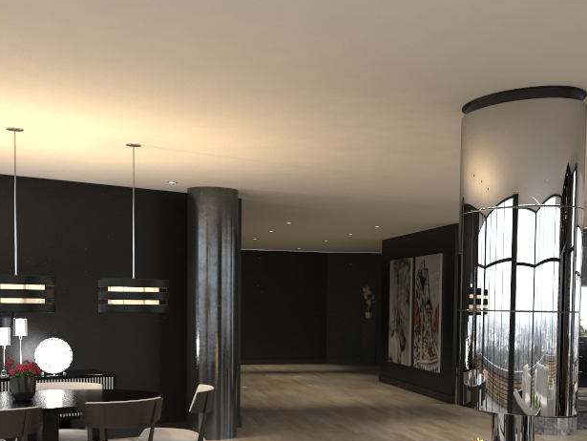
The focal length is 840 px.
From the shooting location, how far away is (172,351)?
377 inches

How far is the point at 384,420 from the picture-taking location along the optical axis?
1060cm

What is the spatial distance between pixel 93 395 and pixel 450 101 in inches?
139

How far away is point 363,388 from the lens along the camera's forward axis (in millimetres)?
14710

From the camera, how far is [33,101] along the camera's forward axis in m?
5.55

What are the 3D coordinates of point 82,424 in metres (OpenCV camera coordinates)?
(-1.47, 1.41, 5.85)

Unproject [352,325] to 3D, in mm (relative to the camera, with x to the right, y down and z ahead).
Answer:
(1437, 2557, 20431)

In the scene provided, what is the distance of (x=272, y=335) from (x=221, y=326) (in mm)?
11163

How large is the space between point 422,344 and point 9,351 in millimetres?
7145

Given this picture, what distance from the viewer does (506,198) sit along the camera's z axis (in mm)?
4801

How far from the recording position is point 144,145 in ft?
22.8

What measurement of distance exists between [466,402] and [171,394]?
5.26 m

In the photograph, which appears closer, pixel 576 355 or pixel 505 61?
pixel 505 61

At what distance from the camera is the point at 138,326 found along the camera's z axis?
30.8 ft

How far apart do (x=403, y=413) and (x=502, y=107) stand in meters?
7.18

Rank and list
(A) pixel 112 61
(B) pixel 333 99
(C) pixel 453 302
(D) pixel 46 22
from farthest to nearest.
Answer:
(C) pixel 453 302 → (B) pixel 333 99 → (A) pixel 112 61 → (D) pixel 46 22

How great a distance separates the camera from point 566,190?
4678 mm

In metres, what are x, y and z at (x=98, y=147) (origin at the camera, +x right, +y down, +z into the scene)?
(-1.56, -0.57, 7.10)

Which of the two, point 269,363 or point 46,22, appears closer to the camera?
point 46,22

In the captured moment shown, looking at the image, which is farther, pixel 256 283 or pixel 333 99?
pixel 256 283

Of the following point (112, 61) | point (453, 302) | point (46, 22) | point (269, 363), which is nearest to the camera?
point (46, 22)

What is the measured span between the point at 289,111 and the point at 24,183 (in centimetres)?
424

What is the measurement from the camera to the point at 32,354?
8.73 m
